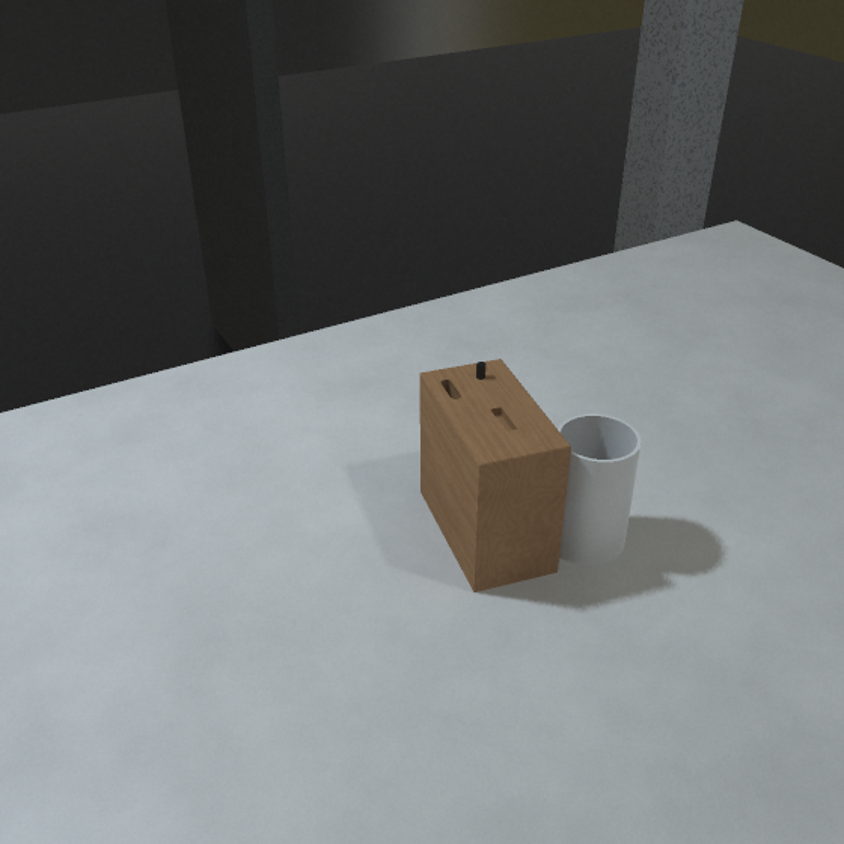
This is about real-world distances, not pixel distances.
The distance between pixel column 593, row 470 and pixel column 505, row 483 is 46 millimeters.
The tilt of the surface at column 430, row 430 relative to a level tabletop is 90 deg.
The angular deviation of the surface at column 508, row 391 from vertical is 90 deg.
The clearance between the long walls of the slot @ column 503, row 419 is 6 millimeters.
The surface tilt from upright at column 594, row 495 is 0 deg.
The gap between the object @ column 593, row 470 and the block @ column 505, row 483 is 5 millimeters.
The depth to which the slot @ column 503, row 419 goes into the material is 4 millimeters.
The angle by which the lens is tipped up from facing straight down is 56 deg.
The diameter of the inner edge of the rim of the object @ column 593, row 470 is 37 millimeters.
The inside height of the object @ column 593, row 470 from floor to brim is 62 millimeters.
